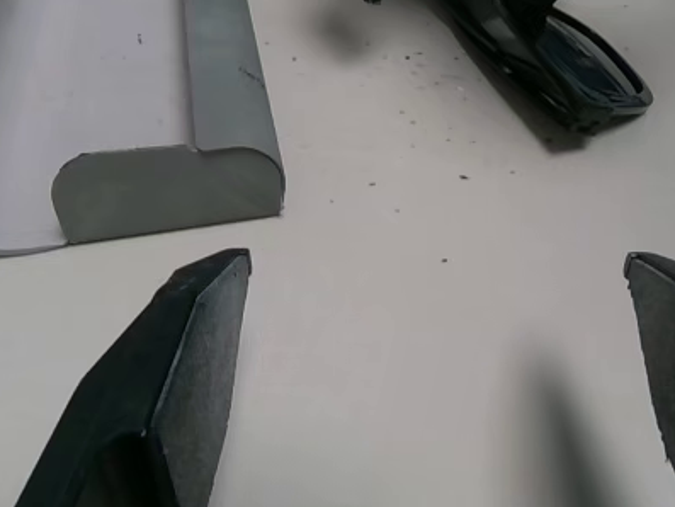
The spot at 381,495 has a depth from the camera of 0.130 m.
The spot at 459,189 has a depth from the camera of 0.185 m.
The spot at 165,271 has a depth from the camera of 0.168 m.
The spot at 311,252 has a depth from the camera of 0.171 m.
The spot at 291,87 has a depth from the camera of 0.219 m.
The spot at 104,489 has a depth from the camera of 0.076 m.
